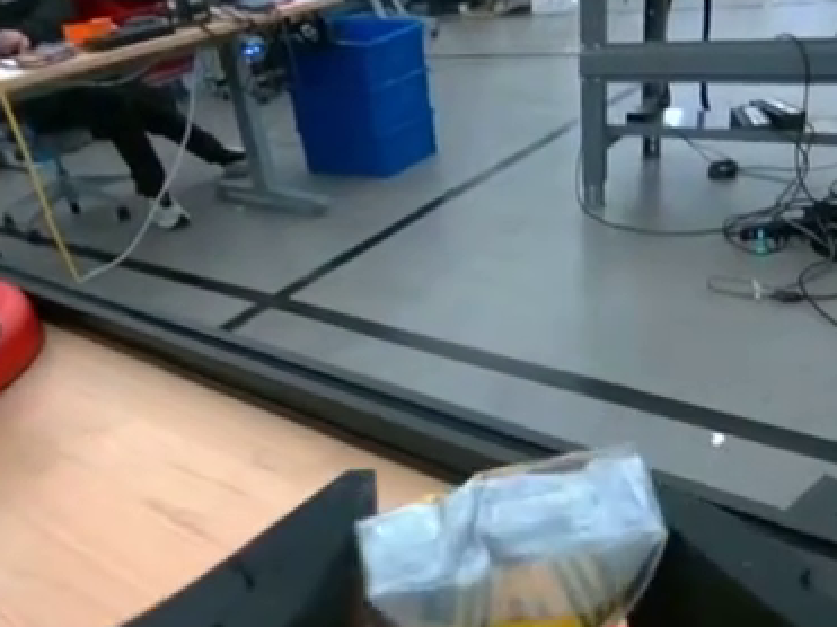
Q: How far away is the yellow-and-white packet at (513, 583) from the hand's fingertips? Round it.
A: about 3 cm
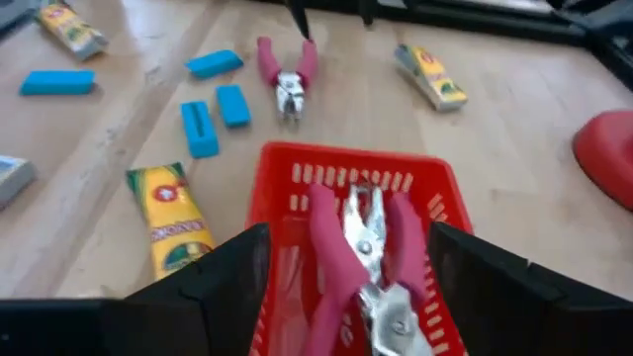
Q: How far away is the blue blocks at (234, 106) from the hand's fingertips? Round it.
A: about 21 cm
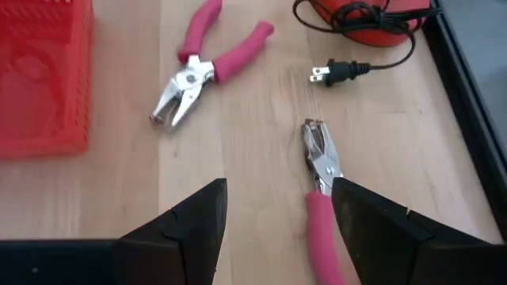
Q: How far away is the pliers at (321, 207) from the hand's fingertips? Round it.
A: about 9 cm
